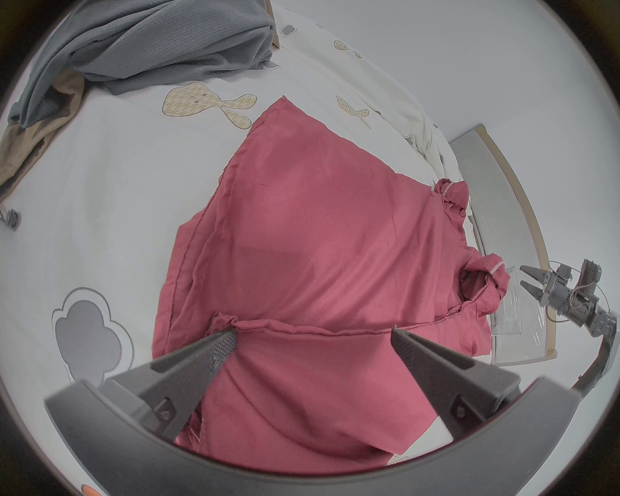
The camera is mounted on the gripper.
Which has the lower depth value, point (356, 260) or point (395, 126)?
Of point (395, 126) and point (356, 260), the one nearer the lens is point (356, 260).
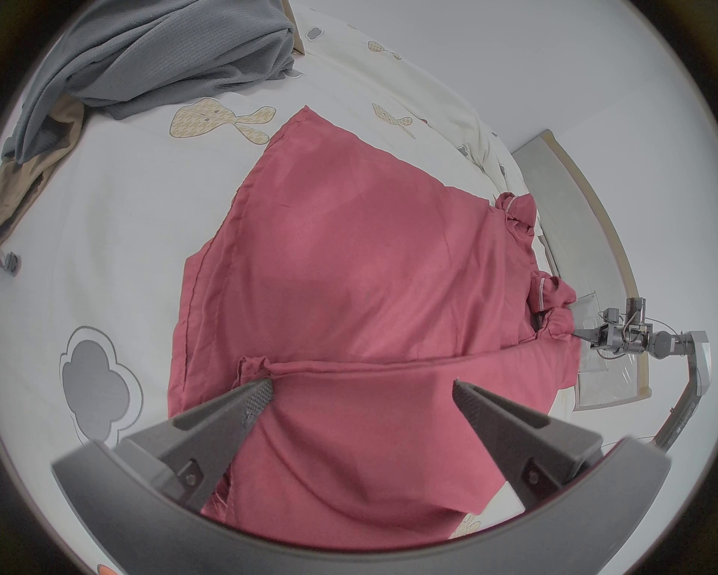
Which has the lower depth value, point (317, 432) or point (279, 219)?
Of point (279, 219) and point (317, 432), the one nearer the lens is point (317, 432).
